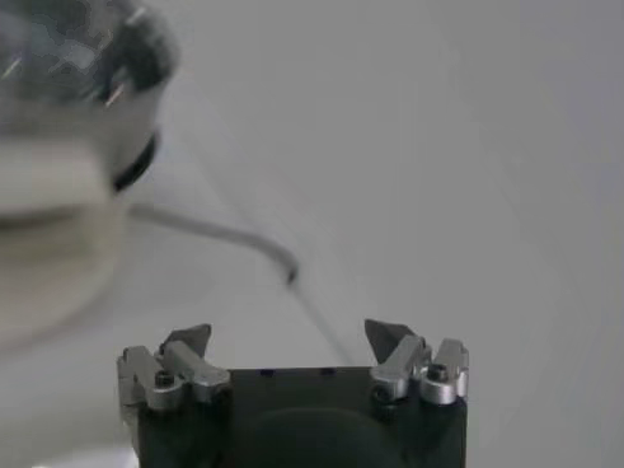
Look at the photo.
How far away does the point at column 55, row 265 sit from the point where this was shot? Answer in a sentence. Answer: The image puts the point at column 55, row 265 at a depth of 26.6 centimeters.
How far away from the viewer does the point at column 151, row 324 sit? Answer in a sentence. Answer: In this image, the depth of the point at column 151, row 324 is roughly 39.7 centimeters.
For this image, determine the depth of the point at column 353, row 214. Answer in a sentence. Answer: The point at column 353, row 214 lies at roughly 46.2 centimeters from the camera.
